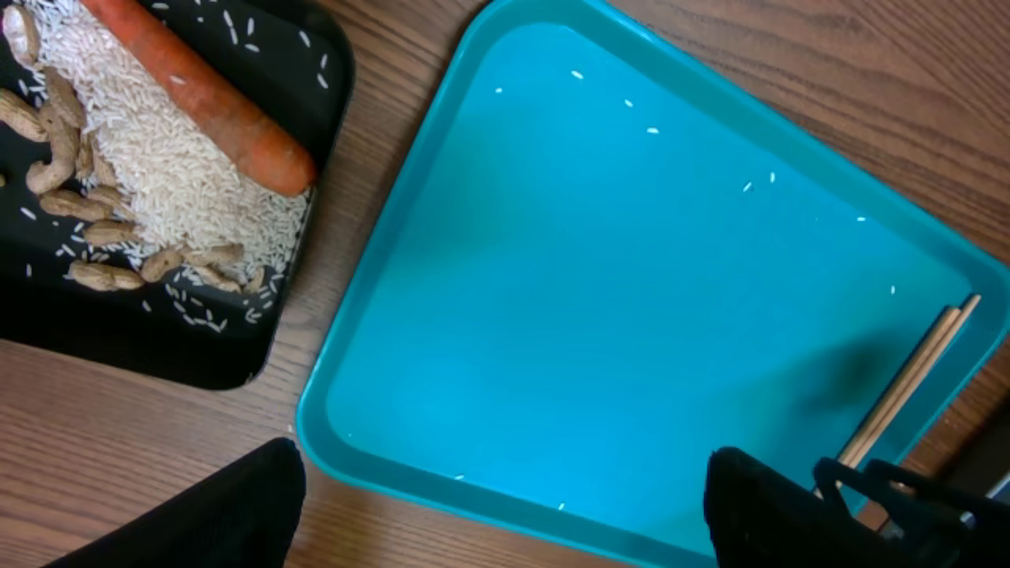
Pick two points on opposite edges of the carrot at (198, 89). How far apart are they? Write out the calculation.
True size ≈ 2.2 cm
Edge pixels: (182, 108), (215, 71)
Apparent size = √((215 − 182)² + (108 − 71)²) = 50 px
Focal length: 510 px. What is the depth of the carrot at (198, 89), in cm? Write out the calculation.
Depth = focal length × true size ÷ apparent size = 510 × 2.2 ÷ 50 = 22.4 cm
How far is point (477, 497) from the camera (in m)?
0.35
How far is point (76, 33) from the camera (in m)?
0.22
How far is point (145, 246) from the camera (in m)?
0.26
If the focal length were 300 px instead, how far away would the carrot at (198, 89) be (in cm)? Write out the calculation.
Depth = focal length × true size ÷ apparent size = 300 × 2.2 ÷ 50 = 13.2 cm
